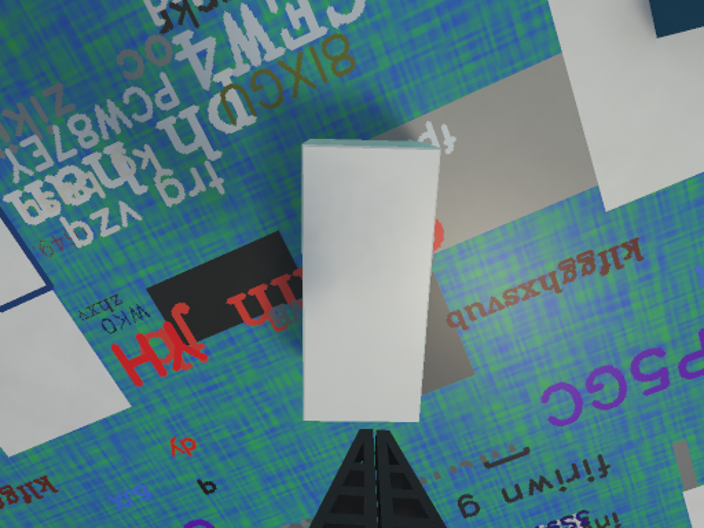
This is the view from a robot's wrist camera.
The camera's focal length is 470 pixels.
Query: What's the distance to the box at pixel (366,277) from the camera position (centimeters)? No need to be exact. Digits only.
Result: 20
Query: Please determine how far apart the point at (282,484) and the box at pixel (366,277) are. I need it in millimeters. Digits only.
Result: 175
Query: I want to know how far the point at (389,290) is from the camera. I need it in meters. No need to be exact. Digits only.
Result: 0.20
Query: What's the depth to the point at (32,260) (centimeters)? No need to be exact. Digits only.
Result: 25
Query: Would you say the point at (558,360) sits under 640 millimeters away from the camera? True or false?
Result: True
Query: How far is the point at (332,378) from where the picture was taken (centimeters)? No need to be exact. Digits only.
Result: 21
